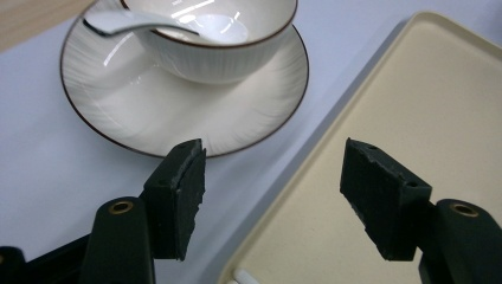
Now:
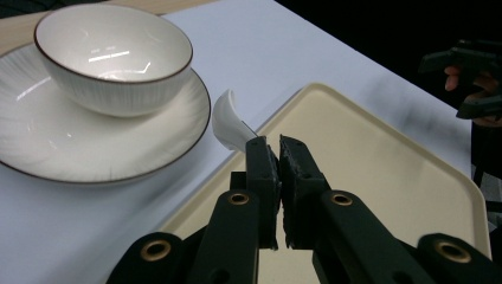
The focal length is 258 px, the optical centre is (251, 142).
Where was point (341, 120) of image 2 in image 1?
[457, 59]
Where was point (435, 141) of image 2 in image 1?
out of view
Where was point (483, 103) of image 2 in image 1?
out of view
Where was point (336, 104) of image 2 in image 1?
[449, 39]
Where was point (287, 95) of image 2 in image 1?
[384, 31]
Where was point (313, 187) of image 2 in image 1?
on the gripper
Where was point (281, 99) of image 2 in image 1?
[377, 38]
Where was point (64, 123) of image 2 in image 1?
[152, 88]
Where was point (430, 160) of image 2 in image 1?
out of view
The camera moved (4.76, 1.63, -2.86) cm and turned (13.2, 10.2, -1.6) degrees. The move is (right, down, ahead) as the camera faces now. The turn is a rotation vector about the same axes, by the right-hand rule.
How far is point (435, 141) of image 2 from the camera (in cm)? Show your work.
Match in image 1: out of view, so can't triangulate
Depth ≈ 39.6 cm
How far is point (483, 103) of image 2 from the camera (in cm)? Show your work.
Match in image 1: out of view, so can't triangulate
Depth ≈ 27.8 cm
